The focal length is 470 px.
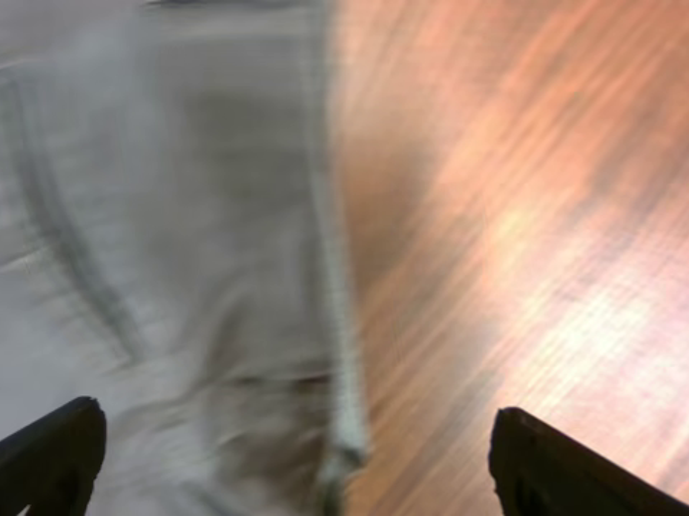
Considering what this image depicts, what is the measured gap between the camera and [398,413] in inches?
9.64

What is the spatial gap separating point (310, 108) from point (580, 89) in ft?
0.384

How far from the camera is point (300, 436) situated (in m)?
0.248

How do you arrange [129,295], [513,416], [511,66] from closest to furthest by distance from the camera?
[513,416] < [511,66] < [129,295]

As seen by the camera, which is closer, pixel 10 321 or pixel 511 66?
pixel 511 66

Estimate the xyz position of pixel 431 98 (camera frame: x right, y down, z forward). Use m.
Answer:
(0.038, -0.071, 0.210)

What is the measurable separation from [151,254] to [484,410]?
0.611ft

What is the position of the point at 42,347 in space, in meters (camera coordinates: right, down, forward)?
(-0.162, 0.048, 0.235)

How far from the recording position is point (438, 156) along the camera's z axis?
216 mm

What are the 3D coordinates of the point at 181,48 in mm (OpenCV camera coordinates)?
(-73, -95, 203)

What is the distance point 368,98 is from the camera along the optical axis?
0.210 metres

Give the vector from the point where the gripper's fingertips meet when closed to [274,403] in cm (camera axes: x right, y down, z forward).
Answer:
(-2.7, 4.3, 14.9)

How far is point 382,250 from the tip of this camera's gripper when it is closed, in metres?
0.139

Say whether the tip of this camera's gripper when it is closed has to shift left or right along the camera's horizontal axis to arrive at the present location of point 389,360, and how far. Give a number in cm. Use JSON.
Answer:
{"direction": "right", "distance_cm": 3.2}

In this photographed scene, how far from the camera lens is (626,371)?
0.240m

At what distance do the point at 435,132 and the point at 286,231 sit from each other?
3.22 inches

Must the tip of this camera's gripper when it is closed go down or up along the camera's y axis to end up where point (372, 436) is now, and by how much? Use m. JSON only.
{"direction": "down", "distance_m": 0.060}

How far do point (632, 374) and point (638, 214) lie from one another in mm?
80

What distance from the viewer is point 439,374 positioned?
24.0 cm

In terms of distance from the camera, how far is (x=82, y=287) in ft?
0.747

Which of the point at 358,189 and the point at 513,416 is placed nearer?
the point at 513,416

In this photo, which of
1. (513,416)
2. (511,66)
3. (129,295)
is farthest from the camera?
(129,295)

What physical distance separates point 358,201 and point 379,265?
0.033m

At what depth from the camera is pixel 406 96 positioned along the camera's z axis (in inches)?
8.26

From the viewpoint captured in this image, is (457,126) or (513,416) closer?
(513,416)

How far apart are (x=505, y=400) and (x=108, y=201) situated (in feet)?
0.729

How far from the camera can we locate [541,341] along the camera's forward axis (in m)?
0.236
